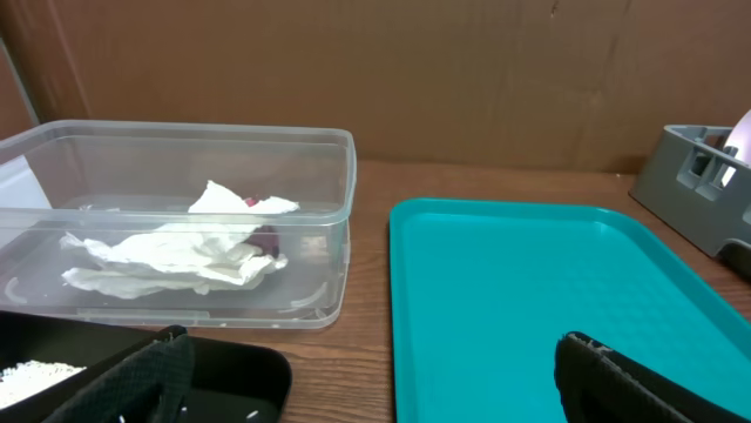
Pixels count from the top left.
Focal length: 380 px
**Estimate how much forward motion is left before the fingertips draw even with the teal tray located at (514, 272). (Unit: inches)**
About 9.9 in, forward only.

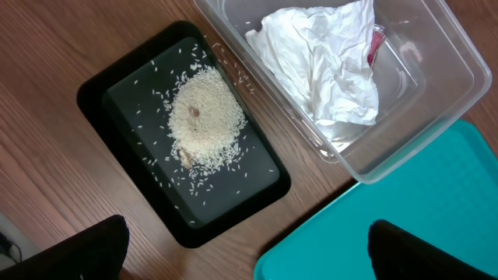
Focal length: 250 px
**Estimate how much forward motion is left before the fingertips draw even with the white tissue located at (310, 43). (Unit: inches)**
About 10.8 in, forward only.

